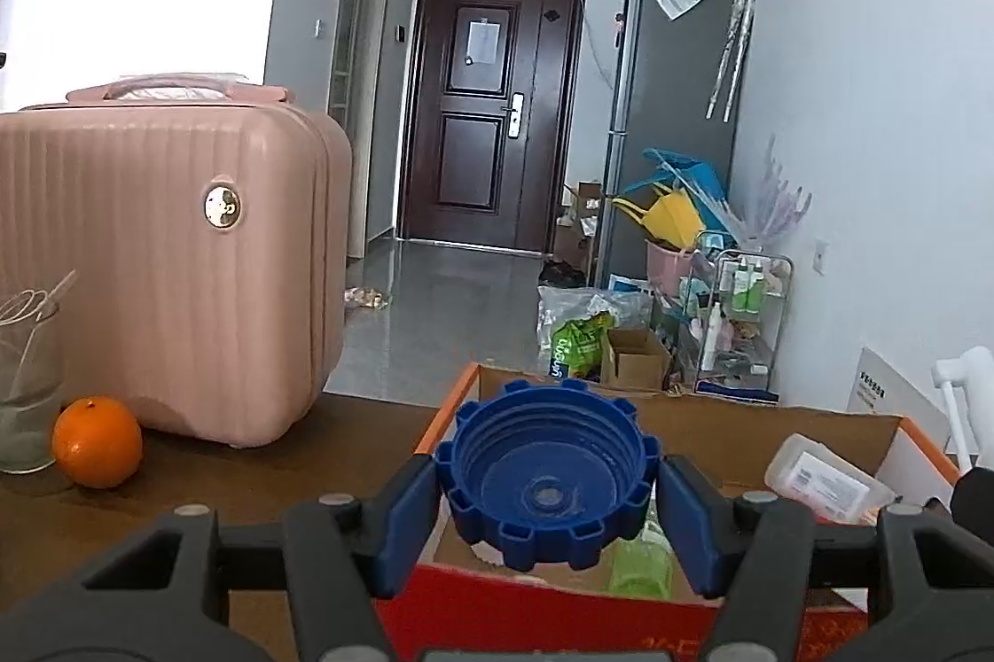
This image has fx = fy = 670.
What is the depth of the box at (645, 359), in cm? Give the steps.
Physical size: about 22.0 cm
Edge pixels: (603, 356), (669, 362)
Apparent size = sqrt((669 - 603)^2 + (362 - 356)^2) = 66 px
Depth = focal length * physical size / apparent size = 670 * 22.0 / 66 = 223.3 cm
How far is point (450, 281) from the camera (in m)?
3.842
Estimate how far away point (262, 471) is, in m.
0.403
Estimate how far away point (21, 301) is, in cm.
36.1
